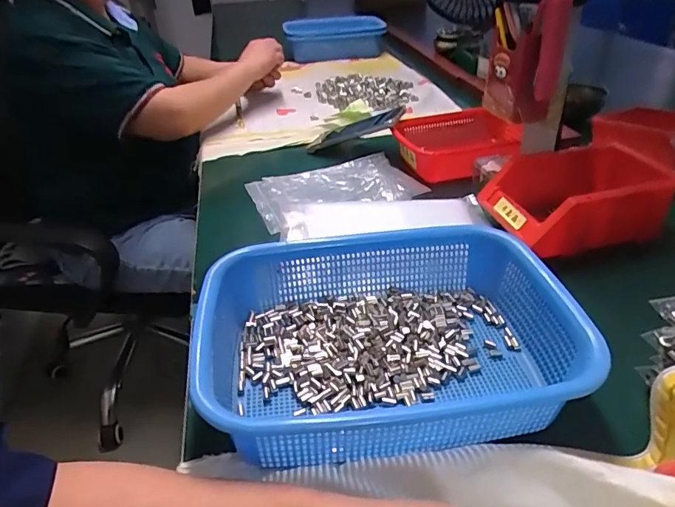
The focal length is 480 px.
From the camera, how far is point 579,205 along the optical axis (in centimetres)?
48.4

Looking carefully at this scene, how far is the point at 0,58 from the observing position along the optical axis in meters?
0.950

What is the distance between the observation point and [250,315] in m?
0.455

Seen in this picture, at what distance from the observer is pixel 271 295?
464 millimetres

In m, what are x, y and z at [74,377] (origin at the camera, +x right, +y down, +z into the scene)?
(-0.775, 0.365, 1.420)

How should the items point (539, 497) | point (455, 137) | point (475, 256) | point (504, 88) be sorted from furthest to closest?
point (455, 137) > point (504, 88) > point (475, 256) > point (539, 497)

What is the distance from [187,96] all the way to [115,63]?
124mm

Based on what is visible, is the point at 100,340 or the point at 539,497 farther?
the point at 100,340

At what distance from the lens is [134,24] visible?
36.84 inches

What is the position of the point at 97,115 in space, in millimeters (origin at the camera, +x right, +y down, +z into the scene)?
(-434, -249, 869)

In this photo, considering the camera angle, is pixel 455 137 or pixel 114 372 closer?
pixel 455 137

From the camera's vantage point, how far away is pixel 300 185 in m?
0.715

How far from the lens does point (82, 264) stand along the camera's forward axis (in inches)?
39.55

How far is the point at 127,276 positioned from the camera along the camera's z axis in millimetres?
977

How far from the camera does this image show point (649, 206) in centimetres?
52.0

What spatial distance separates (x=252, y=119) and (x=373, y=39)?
56.9 cm

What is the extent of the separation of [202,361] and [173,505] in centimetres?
17.5

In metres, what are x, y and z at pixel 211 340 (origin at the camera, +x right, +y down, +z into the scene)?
(-0.114, 0.079, 0.437)

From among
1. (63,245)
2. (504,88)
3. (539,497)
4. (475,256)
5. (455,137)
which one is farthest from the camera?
(63,245)

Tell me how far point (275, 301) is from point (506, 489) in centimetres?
25.7

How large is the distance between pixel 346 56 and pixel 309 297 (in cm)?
107.8

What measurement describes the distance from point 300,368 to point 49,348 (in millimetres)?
1007

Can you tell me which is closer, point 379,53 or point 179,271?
point 179,271
